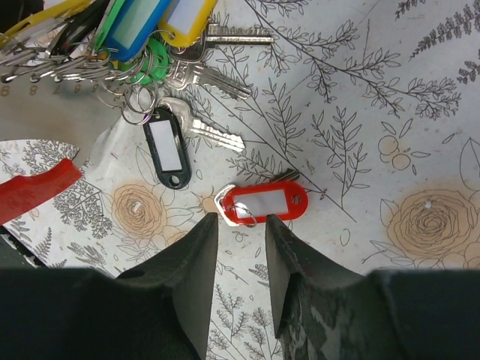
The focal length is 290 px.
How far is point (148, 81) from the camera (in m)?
0.151
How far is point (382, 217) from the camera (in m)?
0.153
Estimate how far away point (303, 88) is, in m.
0.142
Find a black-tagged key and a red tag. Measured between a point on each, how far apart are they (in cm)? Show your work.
Black-tagged key: pixel (166, 145), depth ≈ 16.7 cm
Red tag: pixel (265, 204), depth ≈ 16.6 cm
Offset across the image ≈ 6.5 cm
Depth offset = 16.7 - 16.6 = 0.1 cm
Total distance = sqrt(offset across the image^2 + depth offset^2) = sqrt(6.5^2 + 0.1^2) = 6.5 cm
